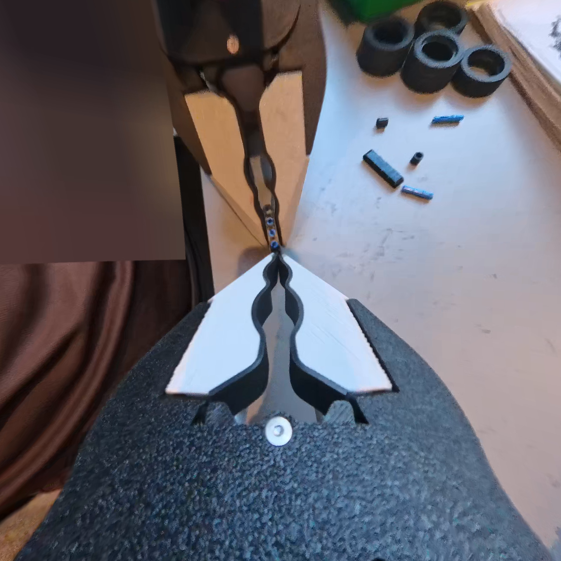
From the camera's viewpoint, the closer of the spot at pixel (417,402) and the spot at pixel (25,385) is the spot at pixel (417,402).
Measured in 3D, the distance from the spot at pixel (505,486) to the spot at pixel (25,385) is 30.3 centimetres.
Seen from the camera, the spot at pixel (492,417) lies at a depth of 15.8 centimetres.
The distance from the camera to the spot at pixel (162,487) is 4.3 centimetres.
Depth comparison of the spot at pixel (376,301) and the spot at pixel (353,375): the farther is the spot at pixel (376,301).
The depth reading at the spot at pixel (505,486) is 15.0 centimetres.
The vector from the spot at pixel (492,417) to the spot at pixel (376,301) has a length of 10.5 centimetres.
